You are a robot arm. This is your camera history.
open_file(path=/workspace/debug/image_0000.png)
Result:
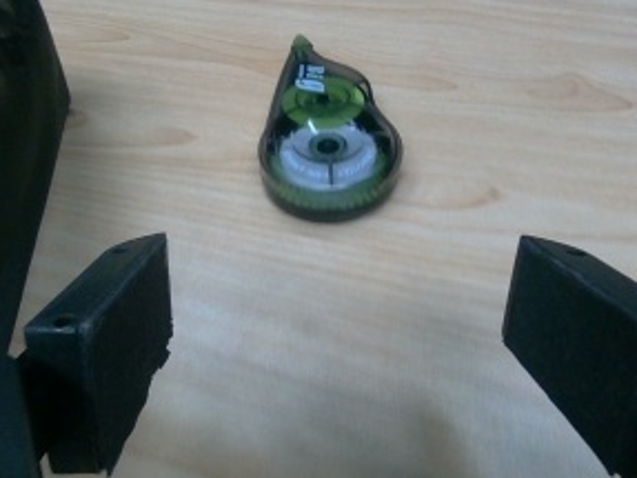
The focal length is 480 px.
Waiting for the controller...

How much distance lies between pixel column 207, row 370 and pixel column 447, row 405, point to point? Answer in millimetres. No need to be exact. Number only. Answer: 65
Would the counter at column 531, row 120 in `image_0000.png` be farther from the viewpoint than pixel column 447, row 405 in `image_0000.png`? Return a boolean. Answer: True
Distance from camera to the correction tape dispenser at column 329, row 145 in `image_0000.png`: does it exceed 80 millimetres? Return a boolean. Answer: True
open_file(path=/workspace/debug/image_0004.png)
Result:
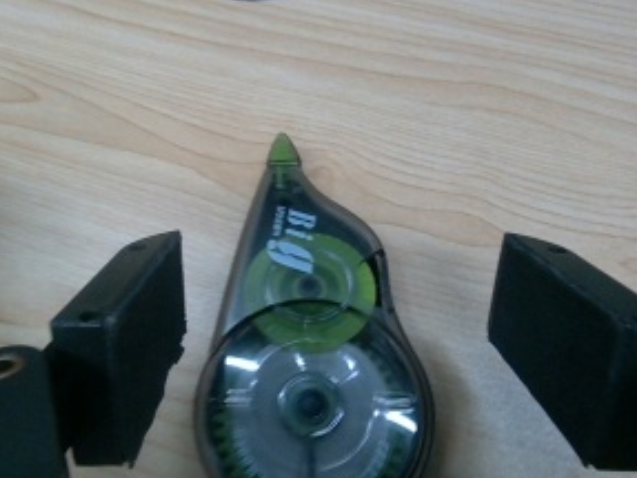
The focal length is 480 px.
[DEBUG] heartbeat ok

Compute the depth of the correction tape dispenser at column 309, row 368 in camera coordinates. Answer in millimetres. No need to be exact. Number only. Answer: 101
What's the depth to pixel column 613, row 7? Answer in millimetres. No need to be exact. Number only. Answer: 200
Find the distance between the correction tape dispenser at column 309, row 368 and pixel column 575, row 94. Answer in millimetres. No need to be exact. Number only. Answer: 139
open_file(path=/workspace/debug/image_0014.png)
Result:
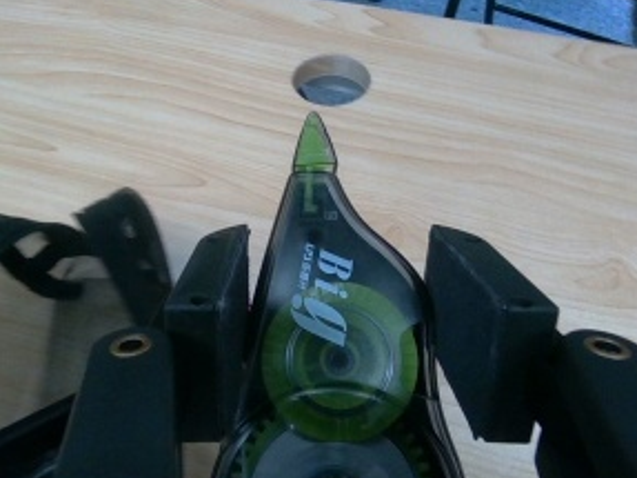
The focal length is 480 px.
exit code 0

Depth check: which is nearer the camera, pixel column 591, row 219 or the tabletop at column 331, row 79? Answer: pixel column 591, row 219
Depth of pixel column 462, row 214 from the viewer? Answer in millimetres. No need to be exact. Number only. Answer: 252
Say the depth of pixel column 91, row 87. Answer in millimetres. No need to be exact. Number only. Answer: 308
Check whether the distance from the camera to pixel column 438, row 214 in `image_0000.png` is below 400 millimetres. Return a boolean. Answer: True
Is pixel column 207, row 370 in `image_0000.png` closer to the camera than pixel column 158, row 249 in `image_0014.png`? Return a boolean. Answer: True
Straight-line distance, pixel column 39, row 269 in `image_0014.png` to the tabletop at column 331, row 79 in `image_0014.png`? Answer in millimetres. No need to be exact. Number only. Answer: 211
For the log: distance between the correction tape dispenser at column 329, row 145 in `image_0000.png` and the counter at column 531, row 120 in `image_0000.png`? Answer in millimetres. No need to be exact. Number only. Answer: 85
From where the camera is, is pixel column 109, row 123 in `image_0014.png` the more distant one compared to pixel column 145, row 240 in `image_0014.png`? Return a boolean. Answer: True
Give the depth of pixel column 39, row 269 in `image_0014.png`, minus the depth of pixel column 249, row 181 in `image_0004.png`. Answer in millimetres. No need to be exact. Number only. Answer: 58
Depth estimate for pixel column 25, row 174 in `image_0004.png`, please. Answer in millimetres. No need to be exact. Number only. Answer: 145
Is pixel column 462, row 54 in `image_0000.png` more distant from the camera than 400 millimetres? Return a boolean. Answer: False
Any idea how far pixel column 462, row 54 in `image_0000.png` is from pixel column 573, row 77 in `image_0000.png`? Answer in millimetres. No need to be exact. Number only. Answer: 47
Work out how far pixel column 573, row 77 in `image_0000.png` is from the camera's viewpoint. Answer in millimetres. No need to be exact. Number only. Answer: 209
